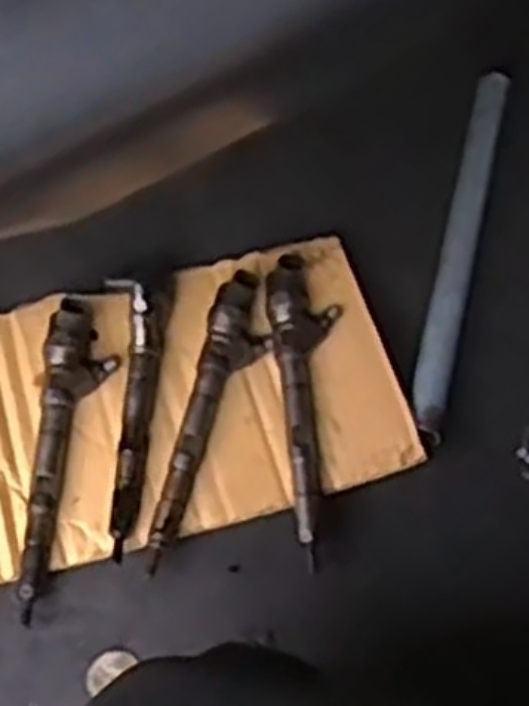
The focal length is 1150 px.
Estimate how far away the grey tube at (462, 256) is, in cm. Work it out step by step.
Endpoints: (492, 71), (422, 432)
Physical size ≈ 27.8 cm
Size in pixels = √((492 - 422)² + (432 - 71)²) = 368 px
Distance = focal length · physical size / size in pixels = 1150 · 27.8 / 368 = 86.9 cm
